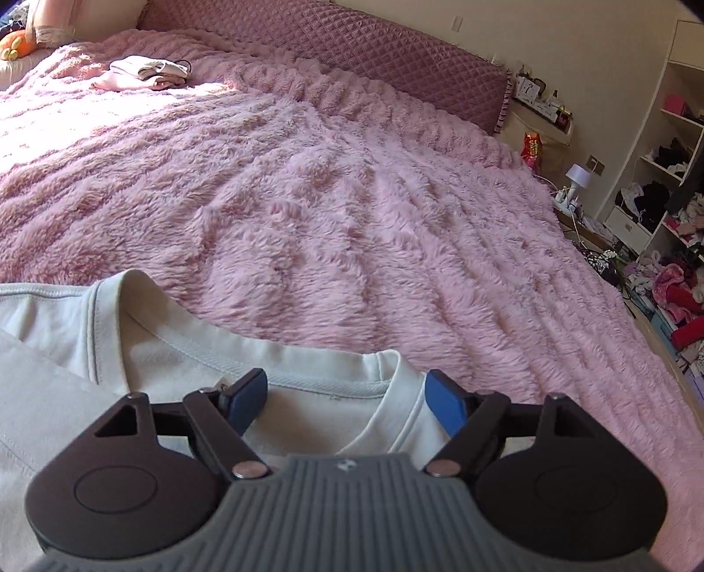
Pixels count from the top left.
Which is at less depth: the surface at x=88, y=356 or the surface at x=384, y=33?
the surface at x=88, y=356

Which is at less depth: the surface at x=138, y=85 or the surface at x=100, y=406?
the surface at x=100, y=406

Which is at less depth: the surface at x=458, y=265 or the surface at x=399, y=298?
the surface at x=399, y=298

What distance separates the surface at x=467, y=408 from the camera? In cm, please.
10 cm

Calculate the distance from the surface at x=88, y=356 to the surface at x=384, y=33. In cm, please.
171 cm

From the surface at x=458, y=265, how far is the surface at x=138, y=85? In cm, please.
98 cm

